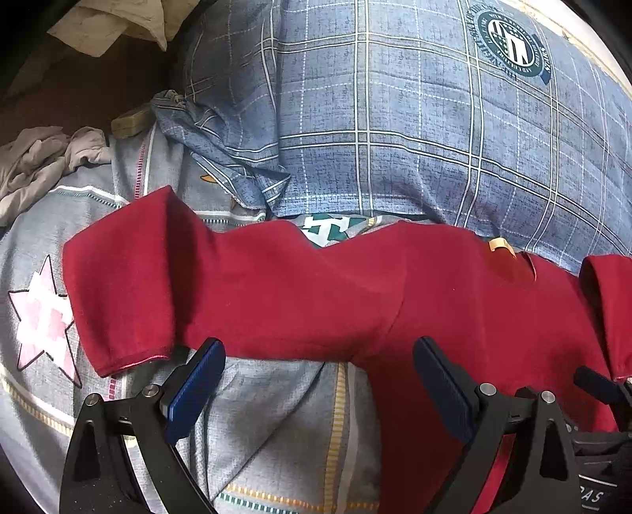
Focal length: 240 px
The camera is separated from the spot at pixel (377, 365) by 6 in.
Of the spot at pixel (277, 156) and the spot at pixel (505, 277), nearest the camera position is the spot at pixel (505, 277).
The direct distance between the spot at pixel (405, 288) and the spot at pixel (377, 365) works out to 3 in.
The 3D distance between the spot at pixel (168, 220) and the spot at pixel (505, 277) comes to 13 in.
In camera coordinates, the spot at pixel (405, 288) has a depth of 8 in.
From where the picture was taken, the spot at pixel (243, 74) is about 9 in away.
